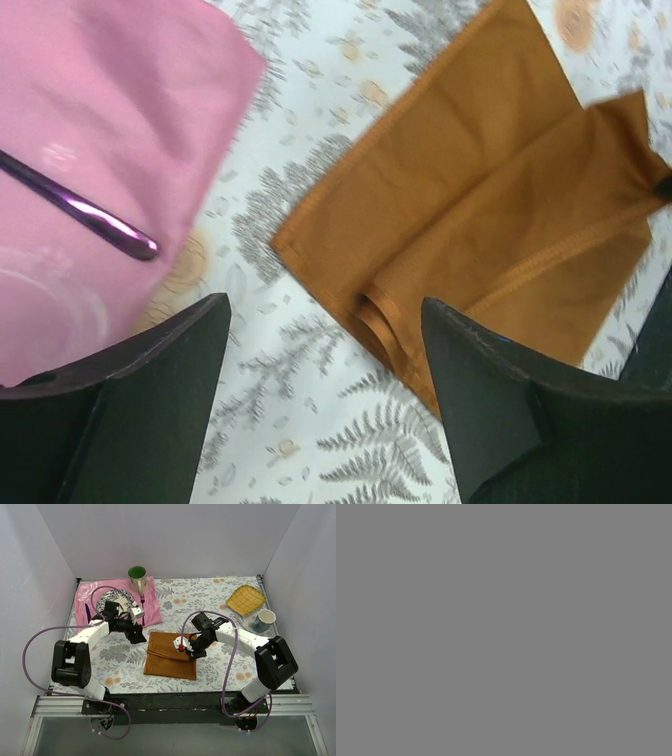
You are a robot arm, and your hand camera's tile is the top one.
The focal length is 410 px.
Does reaching the shiny purple utensil handle at pixel (89, 208) mean moving the hand left or right? Reply in plain English.
The shiny purple utensil handle at pixel (89, 208)? left.
side-to-side offset of the pink cloth at pixel (115, 94) from fingertips
(Unit: centimetres) Reply in plain English.
It comes to 8.8 centimeters to the left.
What's the approach-axis offset to the shiny purple utensil handle at pixel (89, 208) from the fingertips, in centimetres? Reply in plain English.
It's 4.5 centimeters.
How far should the end effector advance along its axis to be level with the pink cloth at pixel (115, 94), in centimetres? Reply in plain English.
7.8 centimeters along the approach axis.
